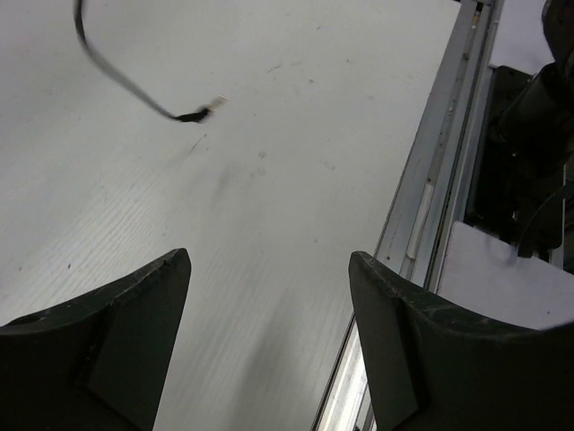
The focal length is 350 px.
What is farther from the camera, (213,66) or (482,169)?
(213,66)

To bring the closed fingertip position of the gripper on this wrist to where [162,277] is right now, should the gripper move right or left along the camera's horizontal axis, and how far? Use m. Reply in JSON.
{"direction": "left", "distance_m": 0.035}

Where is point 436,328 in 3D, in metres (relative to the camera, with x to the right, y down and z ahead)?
(0.030, 0.021, 0.068)

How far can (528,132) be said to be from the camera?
0.275m

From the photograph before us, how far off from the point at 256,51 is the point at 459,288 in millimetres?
270

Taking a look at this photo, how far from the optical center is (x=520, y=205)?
0.273 meters

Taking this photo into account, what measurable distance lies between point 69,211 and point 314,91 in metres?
0.220

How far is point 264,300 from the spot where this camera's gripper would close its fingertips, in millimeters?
80

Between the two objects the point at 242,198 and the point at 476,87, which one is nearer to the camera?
the point at 242,198

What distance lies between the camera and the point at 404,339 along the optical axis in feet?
0.273

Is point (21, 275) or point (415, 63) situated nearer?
point (21, 275)

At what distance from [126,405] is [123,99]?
0.851ft

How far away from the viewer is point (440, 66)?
1.173 feet

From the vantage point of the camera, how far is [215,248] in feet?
0.769

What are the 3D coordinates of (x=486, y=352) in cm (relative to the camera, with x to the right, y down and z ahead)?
(2.9, 1.9, 5.0)

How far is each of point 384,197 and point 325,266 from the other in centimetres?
7.7

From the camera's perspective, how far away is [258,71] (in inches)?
12.65

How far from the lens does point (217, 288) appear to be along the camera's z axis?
0.221 meters

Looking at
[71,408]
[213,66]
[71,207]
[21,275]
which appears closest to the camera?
[71,408]

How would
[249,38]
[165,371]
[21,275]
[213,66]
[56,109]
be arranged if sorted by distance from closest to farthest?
[165,371], [21,275], [56,109], [213,66], [249,38]

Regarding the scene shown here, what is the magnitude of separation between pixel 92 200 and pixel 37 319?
0.600 ft

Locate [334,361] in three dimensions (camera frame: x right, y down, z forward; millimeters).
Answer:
(33, 85, 209)

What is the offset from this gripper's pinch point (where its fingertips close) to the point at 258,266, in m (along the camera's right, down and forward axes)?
(-0.009, 0.014, 0.082)

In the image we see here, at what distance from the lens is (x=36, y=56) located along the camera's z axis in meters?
0.300

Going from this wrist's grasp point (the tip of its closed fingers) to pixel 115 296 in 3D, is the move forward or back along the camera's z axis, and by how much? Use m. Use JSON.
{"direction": "back", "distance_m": 0.056}

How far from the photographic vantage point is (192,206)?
247 mm

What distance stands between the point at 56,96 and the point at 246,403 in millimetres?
272
